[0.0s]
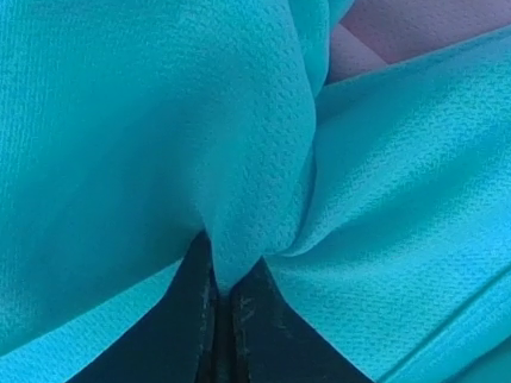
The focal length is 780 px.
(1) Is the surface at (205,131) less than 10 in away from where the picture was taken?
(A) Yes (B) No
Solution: A
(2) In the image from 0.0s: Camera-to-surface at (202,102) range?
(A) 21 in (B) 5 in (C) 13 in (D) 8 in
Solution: B
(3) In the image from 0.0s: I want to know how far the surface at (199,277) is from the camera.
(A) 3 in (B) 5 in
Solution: B
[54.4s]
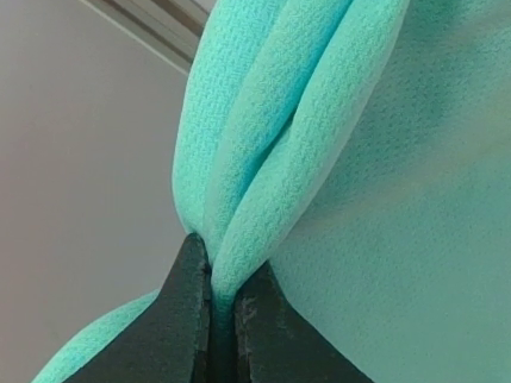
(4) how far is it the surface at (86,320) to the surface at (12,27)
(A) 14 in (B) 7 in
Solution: B
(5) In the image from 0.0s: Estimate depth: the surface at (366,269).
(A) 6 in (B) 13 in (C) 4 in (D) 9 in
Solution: A
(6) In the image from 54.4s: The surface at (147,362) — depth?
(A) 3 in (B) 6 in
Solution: A
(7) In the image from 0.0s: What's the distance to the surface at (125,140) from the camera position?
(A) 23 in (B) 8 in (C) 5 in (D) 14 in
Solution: C
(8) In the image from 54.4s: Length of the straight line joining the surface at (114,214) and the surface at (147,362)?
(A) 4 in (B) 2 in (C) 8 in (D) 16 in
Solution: D
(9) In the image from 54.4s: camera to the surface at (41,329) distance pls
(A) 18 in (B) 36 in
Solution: A
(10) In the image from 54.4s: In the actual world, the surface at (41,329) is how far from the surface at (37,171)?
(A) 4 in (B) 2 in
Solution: A
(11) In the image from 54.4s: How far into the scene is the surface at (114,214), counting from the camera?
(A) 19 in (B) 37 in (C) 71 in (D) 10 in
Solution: A
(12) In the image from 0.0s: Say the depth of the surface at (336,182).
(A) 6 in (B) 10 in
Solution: A
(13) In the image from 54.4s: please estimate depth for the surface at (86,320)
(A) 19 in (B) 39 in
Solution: A
